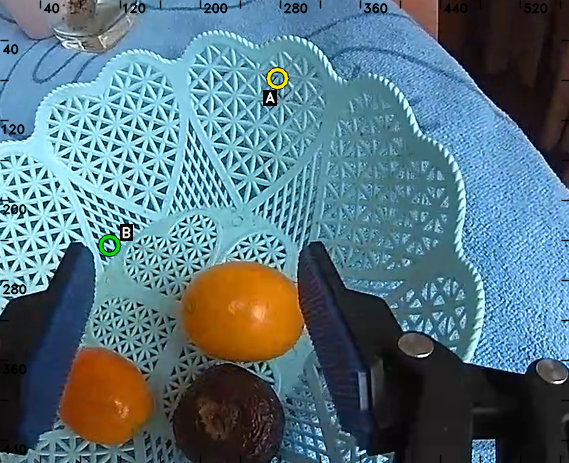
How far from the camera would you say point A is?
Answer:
Measured from the camera, point A is 191 mm away.
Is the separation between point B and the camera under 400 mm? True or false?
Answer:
true
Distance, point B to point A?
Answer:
The distance of point B from point A is about 112 mm.
